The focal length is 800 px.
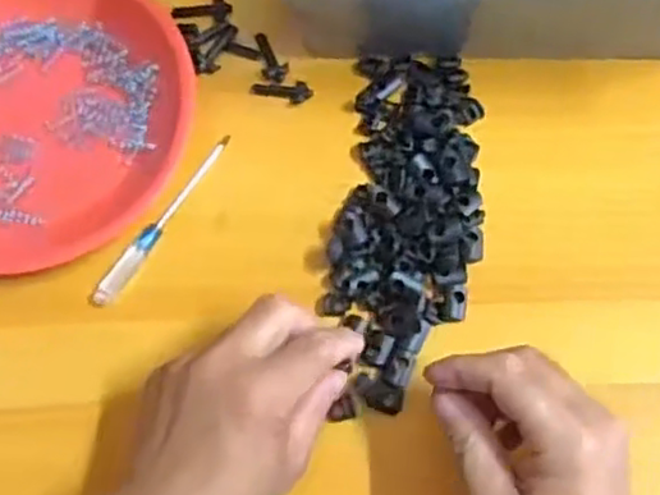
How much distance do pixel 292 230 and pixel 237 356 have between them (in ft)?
0.410

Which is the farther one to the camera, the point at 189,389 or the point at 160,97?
the point at 160,97

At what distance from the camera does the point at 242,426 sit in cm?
35.6

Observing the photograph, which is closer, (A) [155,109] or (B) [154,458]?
(B) [154,458]

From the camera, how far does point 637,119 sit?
1.552 feet

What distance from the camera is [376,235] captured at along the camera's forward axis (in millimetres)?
453

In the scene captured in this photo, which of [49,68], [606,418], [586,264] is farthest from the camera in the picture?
[49,68]

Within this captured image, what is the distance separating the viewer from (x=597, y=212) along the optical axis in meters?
0.464

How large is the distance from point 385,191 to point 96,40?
0.204 metres

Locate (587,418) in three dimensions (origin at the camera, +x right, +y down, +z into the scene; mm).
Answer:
(115, 76, 343)

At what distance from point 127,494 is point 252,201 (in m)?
0.190

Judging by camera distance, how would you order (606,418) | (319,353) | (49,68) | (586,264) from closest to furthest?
(606,418) < (319,353) < (586,264) < (49,68)

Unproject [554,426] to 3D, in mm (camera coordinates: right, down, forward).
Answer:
(96, 77, 330)

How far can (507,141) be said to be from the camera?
0.478 metres

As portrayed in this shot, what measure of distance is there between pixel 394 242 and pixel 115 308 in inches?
6.46

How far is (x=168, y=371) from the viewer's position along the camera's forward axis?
1.254ft

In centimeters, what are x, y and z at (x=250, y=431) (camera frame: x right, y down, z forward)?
(-3.5, 8.2, 35.6)

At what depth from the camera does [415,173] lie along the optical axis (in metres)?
0.461

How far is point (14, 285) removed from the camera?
0.475 m

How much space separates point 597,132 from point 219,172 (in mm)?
229

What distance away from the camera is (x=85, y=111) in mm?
503

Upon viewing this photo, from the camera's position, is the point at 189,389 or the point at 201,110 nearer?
the point at 189,389

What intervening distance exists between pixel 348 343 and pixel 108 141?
0.197m
